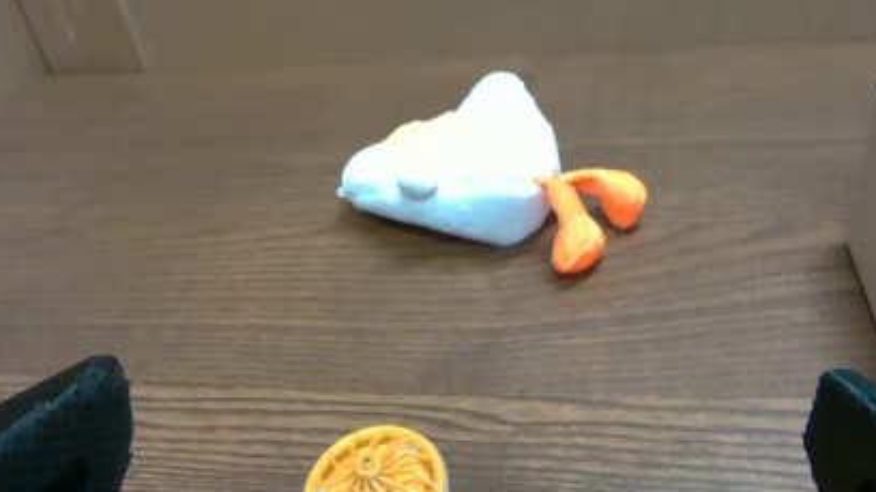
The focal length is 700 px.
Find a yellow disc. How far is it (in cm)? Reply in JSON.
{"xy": [374, 484], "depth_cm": 24.3}
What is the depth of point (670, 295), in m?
0.342
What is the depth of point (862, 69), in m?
0.529
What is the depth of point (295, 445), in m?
0.288
